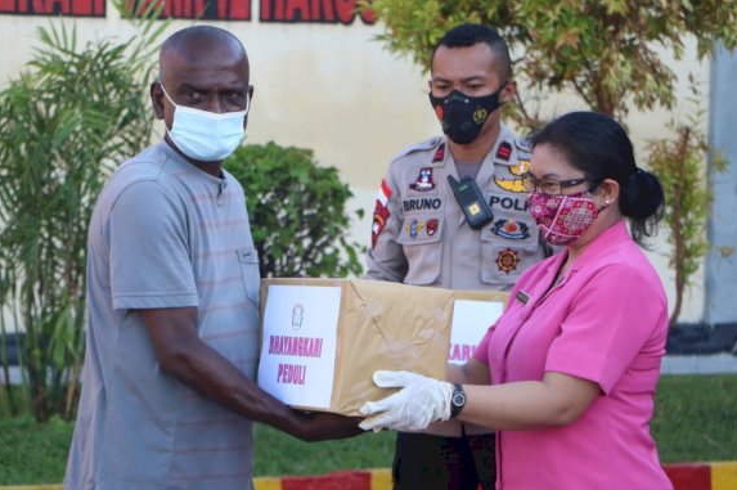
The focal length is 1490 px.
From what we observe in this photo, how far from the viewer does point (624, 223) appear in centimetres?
349

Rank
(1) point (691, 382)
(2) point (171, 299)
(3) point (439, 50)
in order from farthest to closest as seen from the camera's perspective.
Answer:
(1) point (691, 382) > (3) point (439, 50) > (2) point (171, 299)

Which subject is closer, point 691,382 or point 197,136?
point 197,136

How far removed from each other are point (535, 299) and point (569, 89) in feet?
19.8

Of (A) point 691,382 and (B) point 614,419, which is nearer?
(B) point 614,419

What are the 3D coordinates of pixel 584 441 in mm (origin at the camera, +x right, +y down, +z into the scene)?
(476, 433, 3295)

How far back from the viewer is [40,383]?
7278 millimetres

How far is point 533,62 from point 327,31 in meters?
2.65

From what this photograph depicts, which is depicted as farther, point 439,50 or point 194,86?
point 439,50

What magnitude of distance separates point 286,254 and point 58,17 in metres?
2.79

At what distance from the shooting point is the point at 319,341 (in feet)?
11.0

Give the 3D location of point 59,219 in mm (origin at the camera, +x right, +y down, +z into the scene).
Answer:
(-1496, -125, 7198)

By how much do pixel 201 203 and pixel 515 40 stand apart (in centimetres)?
423

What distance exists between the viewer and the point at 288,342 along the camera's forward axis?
3.39m

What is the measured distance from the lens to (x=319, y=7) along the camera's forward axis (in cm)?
964

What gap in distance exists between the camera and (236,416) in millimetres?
3413

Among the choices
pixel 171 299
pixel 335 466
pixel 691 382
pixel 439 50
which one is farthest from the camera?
pixel 691 382

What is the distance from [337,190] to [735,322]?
389cm

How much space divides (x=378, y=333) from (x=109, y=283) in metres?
0.61

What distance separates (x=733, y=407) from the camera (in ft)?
26.4

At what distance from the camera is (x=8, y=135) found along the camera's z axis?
7.13 meters

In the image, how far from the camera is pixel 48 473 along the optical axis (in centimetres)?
627

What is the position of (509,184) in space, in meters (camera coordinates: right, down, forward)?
(0.42, -0.18, 4.41)
